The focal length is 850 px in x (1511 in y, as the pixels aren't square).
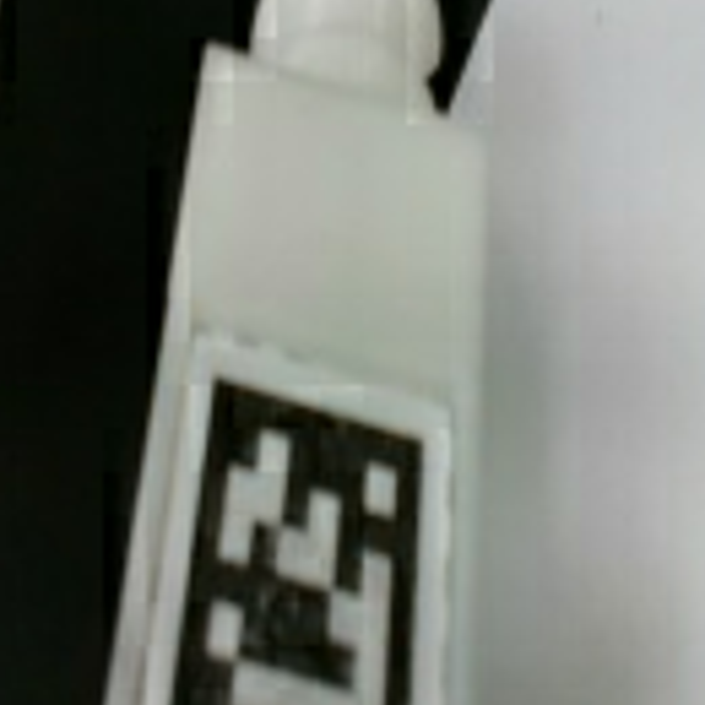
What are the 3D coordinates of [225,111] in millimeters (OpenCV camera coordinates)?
(-13, -14, 89)

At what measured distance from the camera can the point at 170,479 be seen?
7.5 centimetres

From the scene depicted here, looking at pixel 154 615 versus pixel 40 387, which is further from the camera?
pixel 40 387

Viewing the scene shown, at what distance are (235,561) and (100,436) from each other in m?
0.041

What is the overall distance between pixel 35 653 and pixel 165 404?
1.33 inches

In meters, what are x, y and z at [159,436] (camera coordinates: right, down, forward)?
(-0.017, 0.004, 0.077)

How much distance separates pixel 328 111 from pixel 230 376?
0.070 ft

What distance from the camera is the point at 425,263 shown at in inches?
3.41

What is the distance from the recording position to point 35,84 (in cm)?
12.4

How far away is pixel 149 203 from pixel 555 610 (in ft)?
0.209

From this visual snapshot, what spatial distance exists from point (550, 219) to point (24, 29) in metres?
0.080

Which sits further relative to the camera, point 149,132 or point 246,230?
point 149,132

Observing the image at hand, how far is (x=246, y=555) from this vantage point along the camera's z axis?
0.243ft

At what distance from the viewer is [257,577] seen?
7.4 cm

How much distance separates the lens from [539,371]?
121mm

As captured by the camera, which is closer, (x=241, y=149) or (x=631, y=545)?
(x=241, y=149)

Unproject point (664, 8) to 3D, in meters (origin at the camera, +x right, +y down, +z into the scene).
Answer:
(0.053, -0.033, 0.148)

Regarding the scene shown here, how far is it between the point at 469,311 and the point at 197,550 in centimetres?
3.0

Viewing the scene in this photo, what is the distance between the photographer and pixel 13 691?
0.097 m

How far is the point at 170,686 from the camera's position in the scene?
0.070 metres

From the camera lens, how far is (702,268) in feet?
0.431
